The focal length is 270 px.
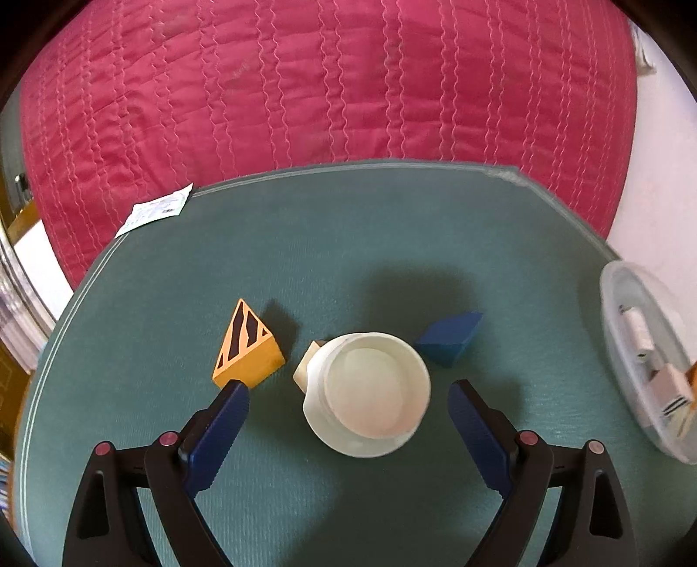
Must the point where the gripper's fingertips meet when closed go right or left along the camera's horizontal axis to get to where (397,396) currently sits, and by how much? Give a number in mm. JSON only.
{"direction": "right", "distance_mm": 21}

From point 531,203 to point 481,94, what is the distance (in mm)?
236

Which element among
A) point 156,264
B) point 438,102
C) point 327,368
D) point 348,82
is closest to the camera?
point 327,368

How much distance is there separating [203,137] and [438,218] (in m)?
0.410

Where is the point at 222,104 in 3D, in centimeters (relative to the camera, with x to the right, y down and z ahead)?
(-21.3, -33.6, 31.5)

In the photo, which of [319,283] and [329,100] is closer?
[319,283]

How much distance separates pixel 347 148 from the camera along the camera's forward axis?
0.406 meters

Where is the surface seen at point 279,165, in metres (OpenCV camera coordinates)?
(-0.122, -0.245, 0.409)

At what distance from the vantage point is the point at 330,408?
4.10 inches

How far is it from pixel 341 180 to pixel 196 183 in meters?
0.279

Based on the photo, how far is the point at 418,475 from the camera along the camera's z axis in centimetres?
11.1

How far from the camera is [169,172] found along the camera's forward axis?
37.2 cm

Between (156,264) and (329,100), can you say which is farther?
(329,100)

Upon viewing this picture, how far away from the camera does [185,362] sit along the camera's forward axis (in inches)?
6.27

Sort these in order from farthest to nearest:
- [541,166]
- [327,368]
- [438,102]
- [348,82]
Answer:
[541,166] > [438,102] > [348,82] > [327,368]

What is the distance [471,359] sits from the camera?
154mm

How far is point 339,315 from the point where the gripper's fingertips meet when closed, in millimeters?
61

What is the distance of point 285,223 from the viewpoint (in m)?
0.274

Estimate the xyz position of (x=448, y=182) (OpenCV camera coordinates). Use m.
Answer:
(0.144, -0.183, 0.348)

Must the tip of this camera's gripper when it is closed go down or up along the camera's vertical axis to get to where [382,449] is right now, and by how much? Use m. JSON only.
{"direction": "down", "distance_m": 0.034}

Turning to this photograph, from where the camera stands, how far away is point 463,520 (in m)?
0.090

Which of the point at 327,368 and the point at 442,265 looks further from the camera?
the point at 442,265

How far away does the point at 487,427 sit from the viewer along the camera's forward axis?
0.240 ft

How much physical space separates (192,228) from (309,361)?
26.5cm

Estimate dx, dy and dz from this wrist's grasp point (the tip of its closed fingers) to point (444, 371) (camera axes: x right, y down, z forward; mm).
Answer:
(56, 4, 19)

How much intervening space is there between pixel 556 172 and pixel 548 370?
0.572 metres

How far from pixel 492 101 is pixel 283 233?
18.19 inches
